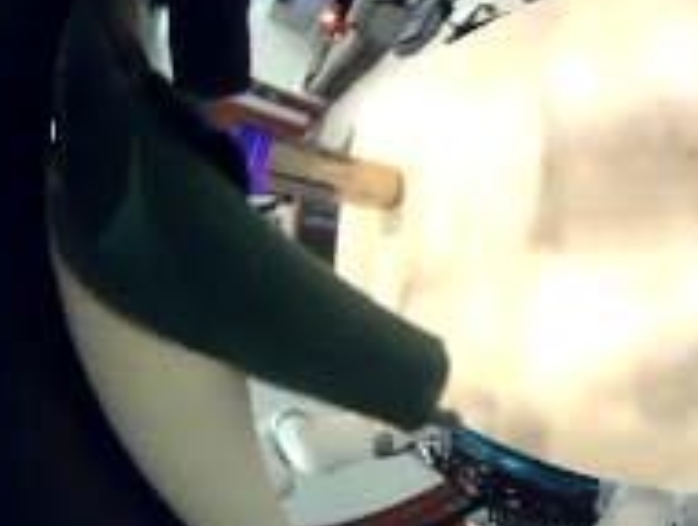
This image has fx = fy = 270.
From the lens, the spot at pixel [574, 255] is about 22.8 cm away.
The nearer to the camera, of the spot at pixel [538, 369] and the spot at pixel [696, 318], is the spot at pixel [696, 318].
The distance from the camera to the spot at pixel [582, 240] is 21.9 cm.
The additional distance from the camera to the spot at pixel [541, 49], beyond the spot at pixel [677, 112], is 14.9 cm.
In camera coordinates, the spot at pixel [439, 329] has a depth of 45.4 cm.
